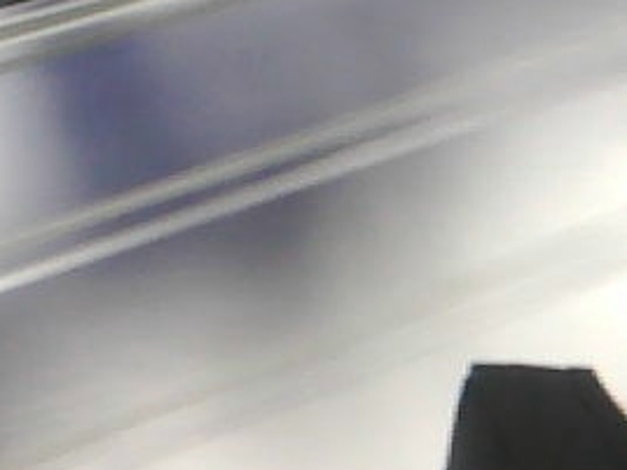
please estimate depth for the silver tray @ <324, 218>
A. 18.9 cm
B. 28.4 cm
B

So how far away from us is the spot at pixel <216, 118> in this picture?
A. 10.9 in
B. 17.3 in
A

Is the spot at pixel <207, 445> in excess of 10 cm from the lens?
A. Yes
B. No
A

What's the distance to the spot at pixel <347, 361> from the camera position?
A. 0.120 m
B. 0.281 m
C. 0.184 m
B

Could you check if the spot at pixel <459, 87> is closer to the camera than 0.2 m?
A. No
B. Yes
A

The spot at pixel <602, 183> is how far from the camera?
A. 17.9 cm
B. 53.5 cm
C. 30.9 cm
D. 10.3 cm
C

